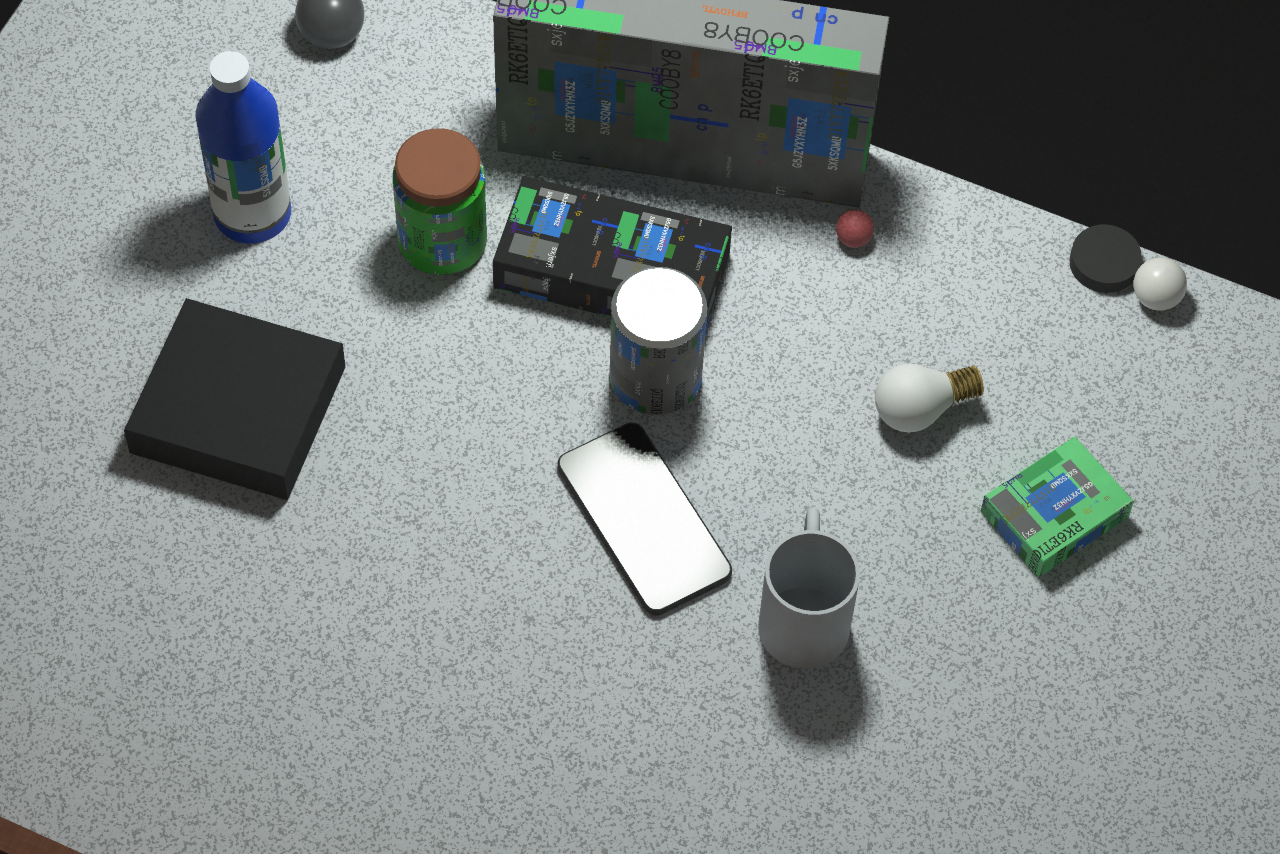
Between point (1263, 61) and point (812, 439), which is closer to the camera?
point (812, 439)

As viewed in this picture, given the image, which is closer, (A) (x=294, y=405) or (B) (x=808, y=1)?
(A) (x=294, y=405)

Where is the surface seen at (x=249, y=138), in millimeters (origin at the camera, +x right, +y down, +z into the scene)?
(-304, -225, 2371)

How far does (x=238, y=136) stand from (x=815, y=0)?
1.434 m

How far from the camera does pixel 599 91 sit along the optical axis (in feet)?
8.019

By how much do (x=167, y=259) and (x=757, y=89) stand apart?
0.502 meters

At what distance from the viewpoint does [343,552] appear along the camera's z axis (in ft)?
7.720

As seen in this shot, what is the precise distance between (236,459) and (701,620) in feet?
1.245

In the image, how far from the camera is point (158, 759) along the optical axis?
89.14 inches

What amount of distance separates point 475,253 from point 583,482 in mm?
224

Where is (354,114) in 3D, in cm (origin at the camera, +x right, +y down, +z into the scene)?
(-24.0, -26.3, 255.8)

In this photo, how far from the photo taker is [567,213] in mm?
2463

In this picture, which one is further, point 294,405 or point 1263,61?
point 1263,61

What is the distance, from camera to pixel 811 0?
12.044 feet

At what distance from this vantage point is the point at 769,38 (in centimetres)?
237.6

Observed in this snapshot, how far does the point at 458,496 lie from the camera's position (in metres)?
2.380

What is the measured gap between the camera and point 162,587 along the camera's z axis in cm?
233.5
